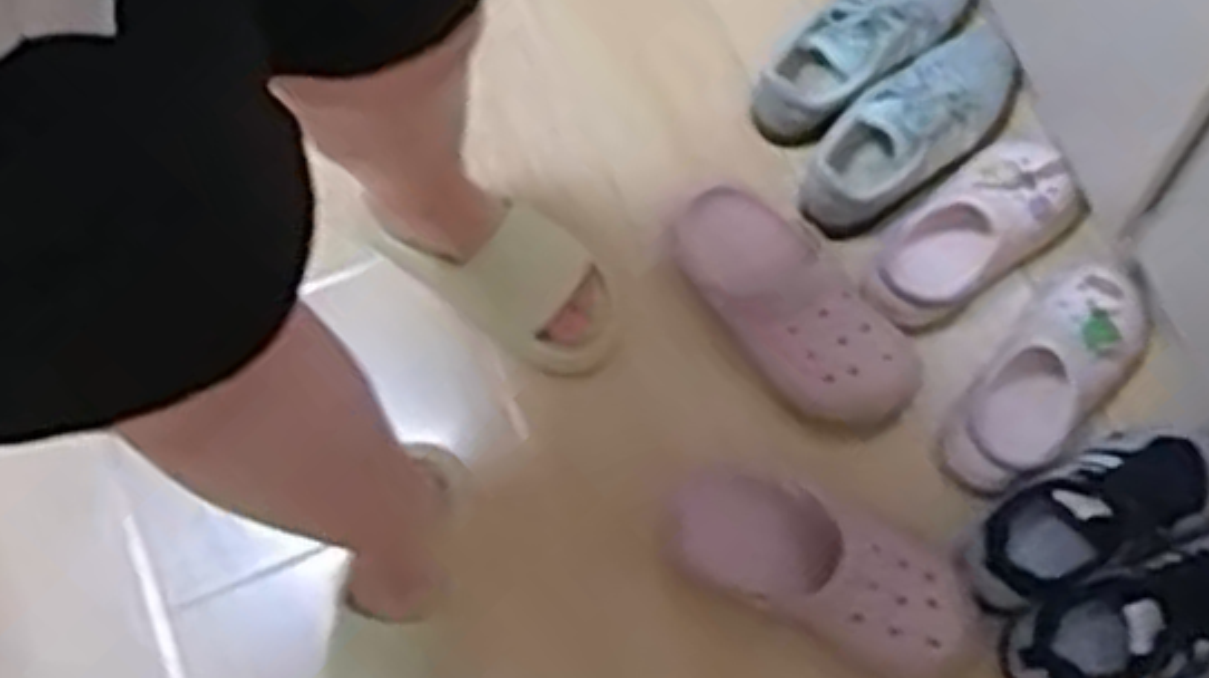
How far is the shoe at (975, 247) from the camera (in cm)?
121.5
